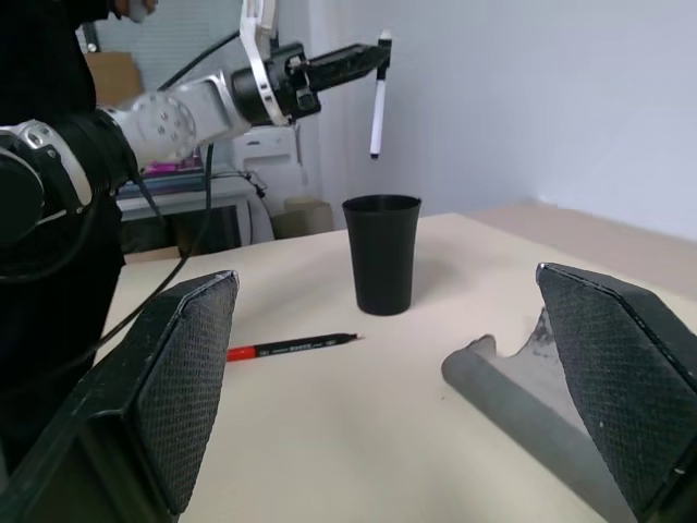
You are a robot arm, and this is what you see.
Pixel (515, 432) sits 27.8 cm from the camera.
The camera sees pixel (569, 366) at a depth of 8.8 cm.
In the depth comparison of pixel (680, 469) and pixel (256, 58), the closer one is pixel (680, 469).
